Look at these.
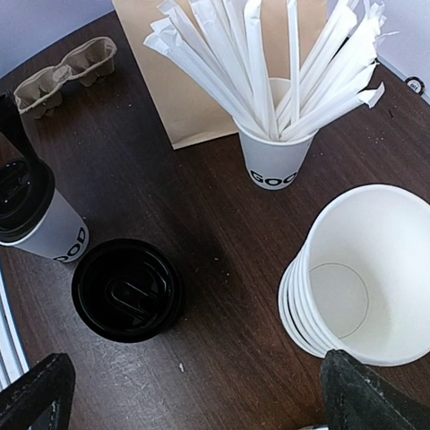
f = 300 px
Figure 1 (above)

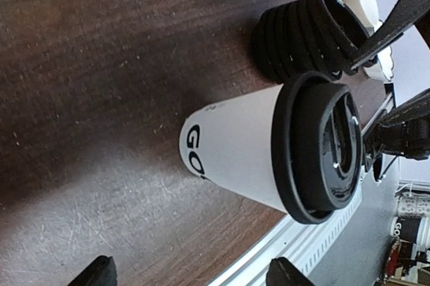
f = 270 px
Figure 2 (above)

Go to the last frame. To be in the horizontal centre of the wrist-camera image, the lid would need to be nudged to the left.
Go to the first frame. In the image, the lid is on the left.
